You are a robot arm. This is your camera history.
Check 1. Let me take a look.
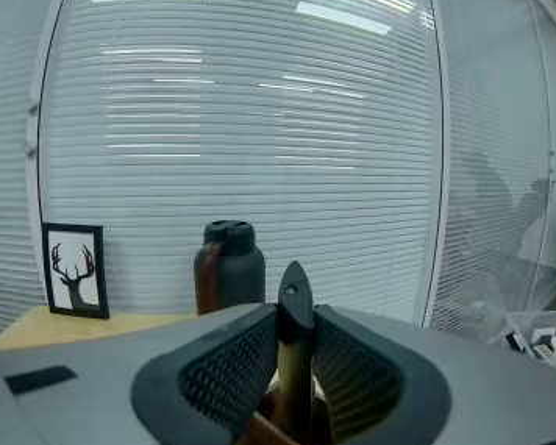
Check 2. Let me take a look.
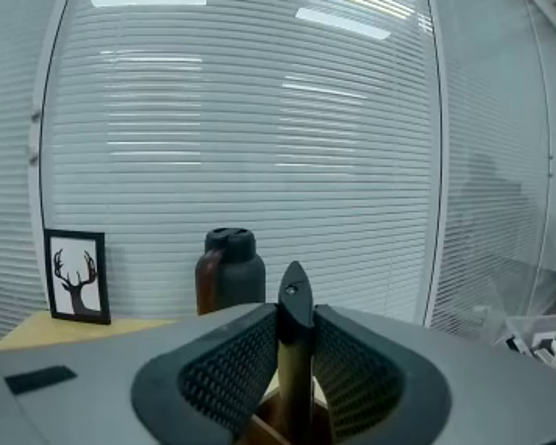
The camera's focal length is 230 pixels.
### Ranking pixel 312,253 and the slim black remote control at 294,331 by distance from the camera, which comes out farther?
Pixel 312,253

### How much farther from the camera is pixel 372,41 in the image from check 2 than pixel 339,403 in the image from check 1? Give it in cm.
43 centimetres

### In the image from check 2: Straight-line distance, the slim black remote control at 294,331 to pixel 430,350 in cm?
Around 6 centimetres

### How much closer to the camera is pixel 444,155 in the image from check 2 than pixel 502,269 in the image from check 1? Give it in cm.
23 centimetres

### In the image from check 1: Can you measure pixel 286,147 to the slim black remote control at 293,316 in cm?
Around 48 centimetres

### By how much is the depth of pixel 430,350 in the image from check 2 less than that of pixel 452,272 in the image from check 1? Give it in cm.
67 centimetres

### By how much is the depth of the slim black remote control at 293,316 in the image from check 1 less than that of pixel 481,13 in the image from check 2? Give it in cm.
48 centimetres

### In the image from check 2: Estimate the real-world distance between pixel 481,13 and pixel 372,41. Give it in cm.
Around 77 centimetres

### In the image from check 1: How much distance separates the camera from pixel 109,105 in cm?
Around 43 centimetres

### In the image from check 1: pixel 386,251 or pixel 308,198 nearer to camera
Pixel 308,198

